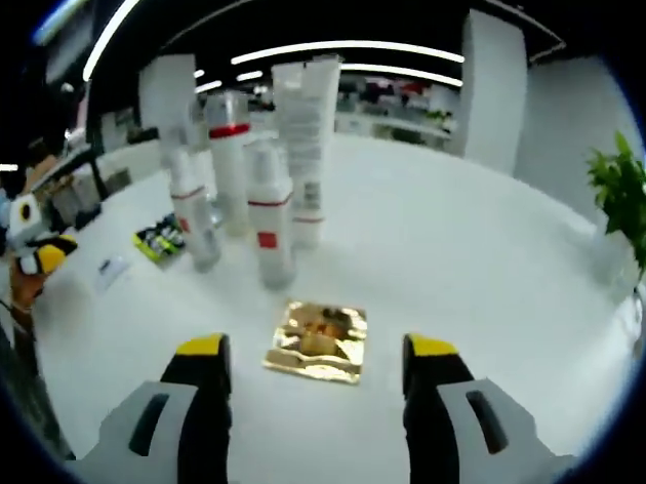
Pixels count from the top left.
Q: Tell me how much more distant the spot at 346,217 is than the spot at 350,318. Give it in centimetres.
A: 12.5
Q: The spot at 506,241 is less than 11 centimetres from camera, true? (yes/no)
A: No
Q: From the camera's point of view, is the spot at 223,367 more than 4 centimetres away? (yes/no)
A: Yes
